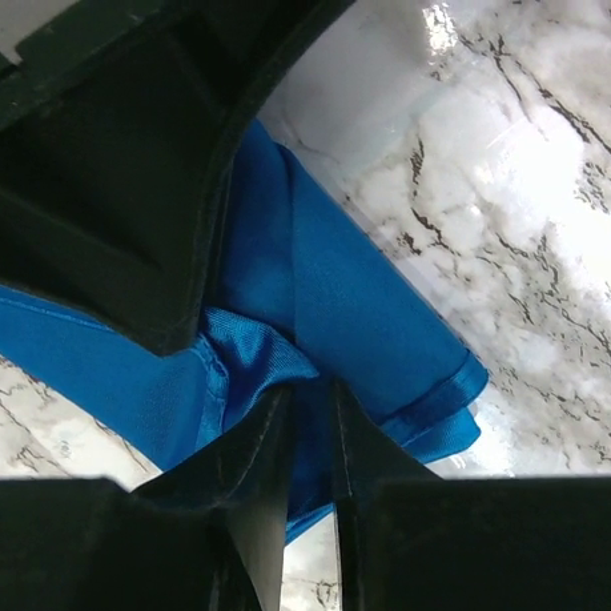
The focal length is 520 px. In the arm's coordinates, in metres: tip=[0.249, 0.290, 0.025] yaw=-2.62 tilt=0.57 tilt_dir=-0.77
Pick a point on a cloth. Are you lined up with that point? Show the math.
Cloth: pixel (314, 309)
Spot straight below the gripper: (309, 391)
Error right in the picture ≈ 0.001 m
Error up in the picture ≈ 0.024 m
Picture right, in the arm's axes = (cos(yaw), sin(yaw)) = (cos(-2.62), sin(-2.62)) = (-0.867, -0.498)
Picture up, in the arm's axes = (-sin(yaw), cos(yaw)) = (0.498, -0.867)
Move = error right × picture right + error up × picture up = 0.001 × (-0.867, -0.498) + 0.024 × (0.498, -0.867) = (0.011, -0.021) m
Goal = tip + move = (0.249, 0.290) + (0.011, -0.021) = (0.260, 0.269) m
Length of the move = √(0.011² + (-0.021)²) = 0.024 m
Lined up (within 0.02 m)? 0.024 ≥ 0.02, so no
